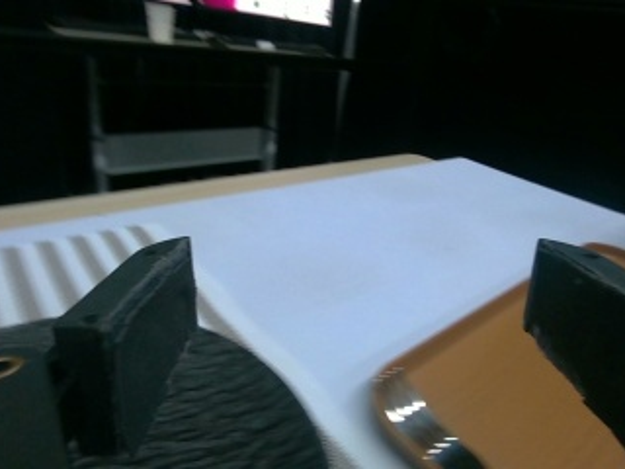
the point at [81, 319] compared to the point at [274, 376], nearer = The point at [81, 319].
the point at [329, 415] compared to the point at [131, 182], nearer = The point at [329, 415].
the point at [596, 131] compared to the point at [137, 149], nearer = The point at [596, 131].
dist the point at [596, 131] to the point at [329, 415] = 1330 mm.
depth to the point at [81, 32] = 1162 mm.
the point at [274, 376] ↔ the point at [81, 32] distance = 1290 mm.
